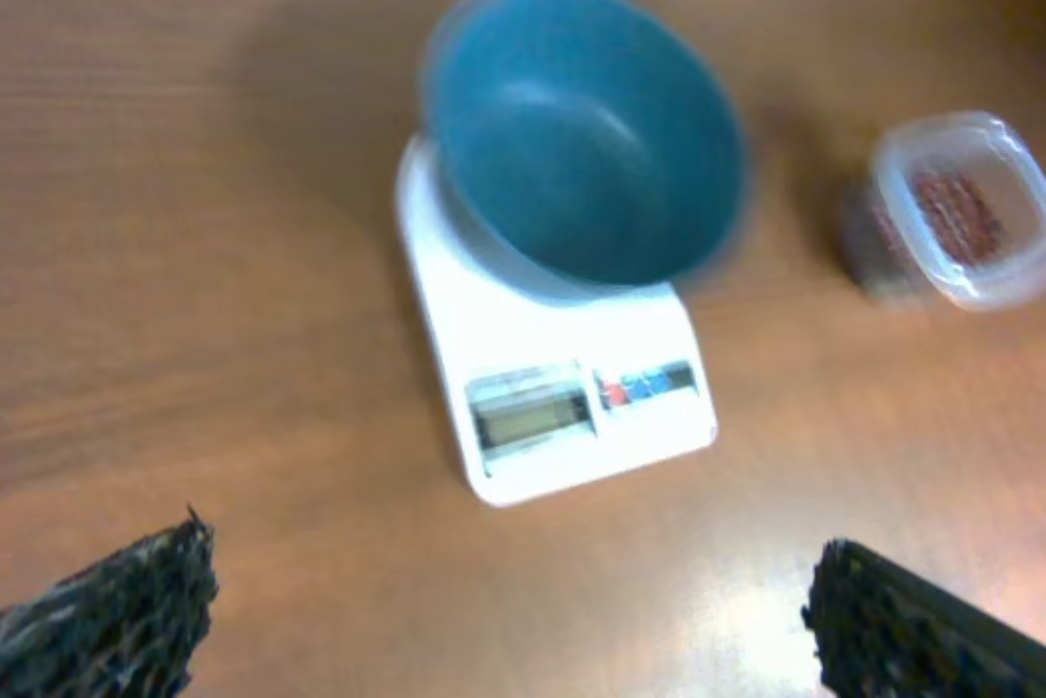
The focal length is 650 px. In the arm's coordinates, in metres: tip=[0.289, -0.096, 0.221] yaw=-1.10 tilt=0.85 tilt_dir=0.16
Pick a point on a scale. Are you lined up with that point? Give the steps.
Scale: at (568, 355)
Where the gripper would land if lowered straight down: (354, 568)
Error right in the picture ~ 0.102 m
Error up in the picture ~ 0.111 m
Picture right, in the arm's axes = (cos(yaw), sin(yaw)) = (cos(-1.10), sin(-1.10)) = (0.454, -0.891)
Picture up, in the arm's axes = (-sin(yaw), cos(yaw)) = (0.891, 0.454)
Move = error right * picture right + error up * picture up = 0.102 * (0.454, -0.891) + 0.111 * (0.891, 0.454) = (0.145, -0.040) m
Goal = tip + move = (0.289, -0.096) + (0.145, -0.040) = (0.434, -0.136) m
Distance to move = sqrt(0.145**2 + (-0.040)**2) = 0.150 m
Lined up (within 0.02 m)? 0.150 >= 0.02, so no
